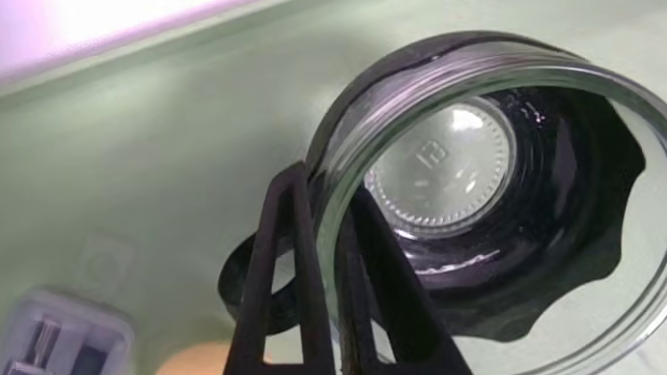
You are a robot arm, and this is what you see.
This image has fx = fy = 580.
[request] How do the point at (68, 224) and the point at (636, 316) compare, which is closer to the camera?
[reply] The point at (636, 316), I think.
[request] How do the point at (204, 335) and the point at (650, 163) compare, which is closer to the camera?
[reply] The point at (650, 163), I think.
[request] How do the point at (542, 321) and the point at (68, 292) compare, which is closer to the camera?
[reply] The point at (542, 321), I think.
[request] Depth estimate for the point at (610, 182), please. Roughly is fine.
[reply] I'd estimate 13 centimetres.
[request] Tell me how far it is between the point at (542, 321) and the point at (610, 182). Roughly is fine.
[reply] About 3 centimetres apart.
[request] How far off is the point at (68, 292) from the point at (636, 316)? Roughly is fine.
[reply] Roughly 15 centimetres in a straight line.
